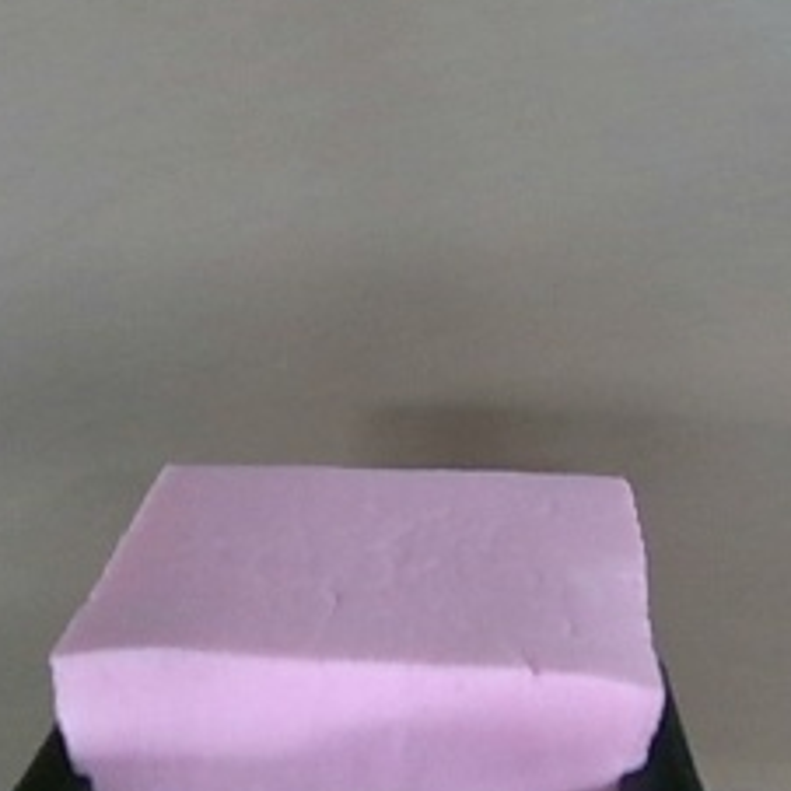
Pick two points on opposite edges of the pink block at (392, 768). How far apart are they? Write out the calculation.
True span ≈ 5.3 cm
Edges: (78, 768), (631, 768)
Span in the image = 631 − 78 = 553 px
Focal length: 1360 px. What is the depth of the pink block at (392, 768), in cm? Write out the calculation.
Depth = focal length × true span ÷ span in the image = 1360 × 5.3 ÷ 553 = 13.0 cm
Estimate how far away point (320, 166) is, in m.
0.218
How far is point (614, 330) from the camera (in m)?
0.218
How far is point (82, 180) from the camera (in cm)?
22.1
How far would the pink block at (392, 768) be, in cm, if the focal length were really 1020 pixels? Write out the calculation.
Depth = focal length × true span ÷ span in the image = 1020 × 5.3 ÷ 553 = 9.8 cm
